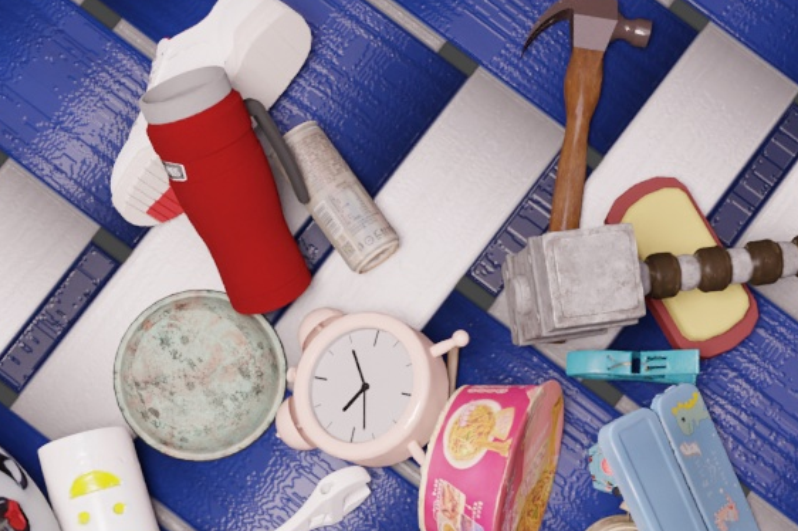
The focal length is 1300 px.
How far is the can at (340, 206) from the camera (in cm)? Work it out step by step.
Opposite edges: (286, 131), (380, 264)
Physical size across the view ≈ 14.8 cm
Size in the image = √((380 - 286)² + (264 - 131)²) = 163 px
Depth = focal length · physical size / size in the image = 1300 · 14.8 / 163 = 118.0 cm
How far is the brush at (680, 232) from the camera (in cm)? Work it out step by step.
Opposite edges: (632, 186), (728, 349)
Physical size across the view ≈ 17.2 cm
Size in the image = √((728 - 632)² + (349 - 186)²) = 189 px
Depth = focal length · physical size / size in the image = 1300 · 17.2 / 189 = 118.3 cm
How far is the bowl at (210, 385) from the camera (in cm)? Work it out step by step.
Opposite edges: (113, 375), (286, 375)
Physical size across the view ≈ 15.5 cm
Size in the image = 286 - 113 = 173 px
Depth = focal length · physical size / size in the image = 1300 · 15.5 / 173 = 116.5 cm
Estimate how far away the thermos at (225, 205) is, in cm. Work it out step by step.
Opposite edges: (175, 75), (278, 310)
Physical size across the view ≈ 21.9 cm
Size in the image = √((278 - 175)² + (310 - 75)²) = 257 px
Depth = focal length · physical size / size in the image = 1300 · 21.9 / 257 = 110.8 cm
